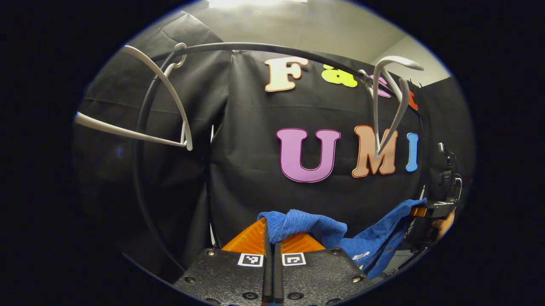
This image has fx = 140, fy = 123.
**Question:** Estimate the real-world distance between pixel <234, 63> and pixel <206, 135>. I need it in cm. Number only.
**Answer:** 58.6

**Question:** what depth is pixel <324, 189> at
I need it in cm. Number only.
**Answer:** 58.8

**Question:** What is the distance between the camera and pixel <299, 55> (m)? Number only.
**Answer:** 0.157

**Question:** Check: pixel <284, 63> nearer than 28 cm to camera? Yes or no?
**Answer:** no

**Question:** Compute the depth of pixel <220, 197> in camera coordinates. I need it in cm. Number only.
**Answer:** 59.3

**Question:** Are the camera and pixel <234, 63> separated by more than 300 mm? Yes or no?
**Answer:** yes

